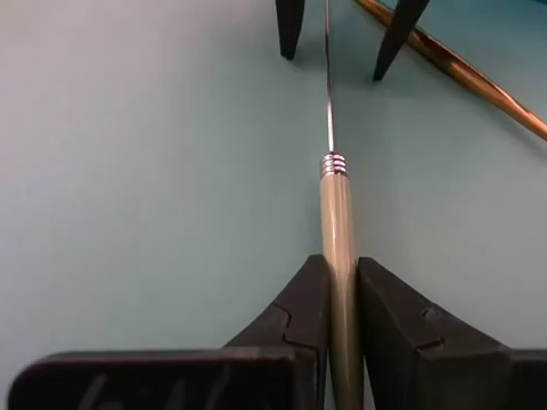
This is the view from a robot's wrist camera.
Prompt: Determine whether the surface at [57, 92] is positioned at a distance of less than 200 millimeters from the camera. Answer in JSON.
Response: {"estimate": true}

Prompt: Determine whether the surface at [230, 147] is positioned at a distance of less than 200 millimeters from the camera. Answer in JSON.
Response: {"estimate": true}

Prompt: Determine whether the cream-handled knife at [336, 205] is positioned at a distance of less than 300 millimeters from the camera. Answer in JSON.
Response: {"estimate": true}

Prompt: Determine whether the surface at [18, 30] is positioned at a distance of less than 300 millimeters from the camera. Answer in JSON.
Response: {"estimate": true}

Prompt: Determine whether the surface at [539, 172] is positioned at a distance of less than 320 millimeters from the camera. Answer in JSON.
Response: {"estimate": true}

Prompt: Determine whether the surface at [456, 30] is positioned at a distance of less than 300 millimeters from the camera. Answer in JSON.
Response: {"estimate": true}

